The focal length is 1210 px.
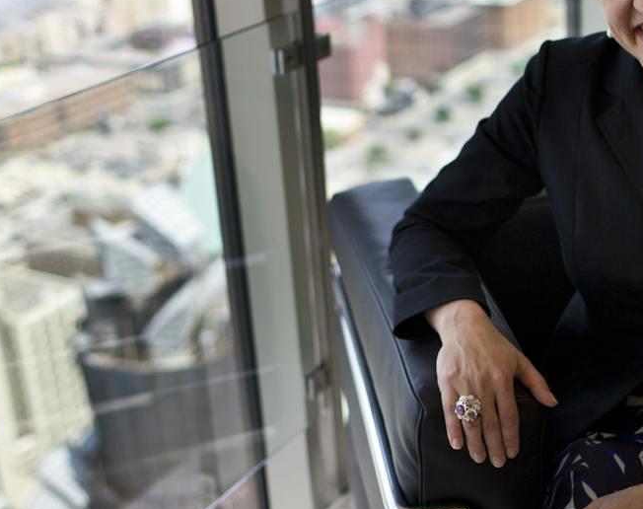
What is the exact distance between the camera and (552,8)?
150 inches

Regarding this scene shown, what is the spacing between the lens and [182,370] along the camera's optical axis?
2.06 metres

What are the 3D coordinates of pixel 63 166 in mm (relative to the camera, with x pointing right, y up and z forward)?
(-367, 126, 1714)

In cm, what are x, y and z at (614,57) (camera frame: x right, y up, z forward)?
(41, 27, 169)

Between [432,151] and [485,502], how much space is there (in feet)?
5.73

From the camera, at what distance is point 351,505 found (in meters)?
2.51

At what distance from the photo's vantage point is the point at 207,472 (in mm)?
2150

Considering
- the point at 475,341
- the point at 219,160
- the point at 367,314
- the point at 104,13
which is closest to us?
the point at 475,341

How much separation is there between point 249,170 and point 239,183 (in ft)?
0.11

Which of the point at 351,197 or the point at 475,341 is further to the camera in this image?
the point at 351,197

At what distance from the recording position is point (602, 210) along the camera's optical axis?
63.7 inches

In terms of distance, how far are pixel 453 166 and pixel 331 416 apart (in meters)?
0.84

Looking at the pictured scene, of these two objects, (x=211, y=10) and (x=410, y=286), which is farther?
(x=211, y=10)

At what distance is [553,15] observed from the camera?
12.6 ft

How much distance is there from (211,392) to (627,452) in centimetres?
82

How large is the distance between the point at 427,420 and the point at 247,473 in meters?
0.84

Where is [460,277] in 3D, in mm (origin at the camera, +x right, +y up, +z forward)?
(185, -31, 1621)

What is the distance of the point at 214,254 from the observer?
83.2 inches

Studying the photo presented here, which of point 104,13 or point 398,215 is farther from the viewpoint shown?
point 104,13

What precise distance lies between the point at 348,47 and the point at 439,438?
1228mm

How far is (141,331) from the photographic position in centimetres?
195

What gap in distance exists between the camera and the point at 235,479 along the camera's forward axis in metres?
2.22

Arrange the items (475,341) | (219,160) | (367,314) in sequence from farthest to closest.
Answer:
1. (219,160)
2. (367,314)
3. (475,341)
